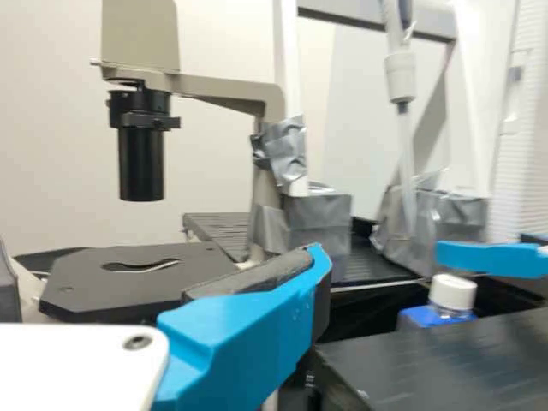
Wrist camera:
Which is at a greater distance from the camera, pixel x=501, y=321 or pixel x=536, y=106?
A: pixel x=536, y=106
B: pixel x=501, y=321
A
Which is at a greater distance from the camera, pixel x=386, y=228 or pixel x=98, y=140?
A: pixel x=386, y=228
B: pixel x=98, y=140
B
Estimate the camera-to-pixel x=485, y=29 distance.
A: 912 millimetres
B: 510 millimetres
B
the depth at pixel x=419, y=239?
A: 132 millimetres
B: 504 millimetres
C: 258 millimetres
B
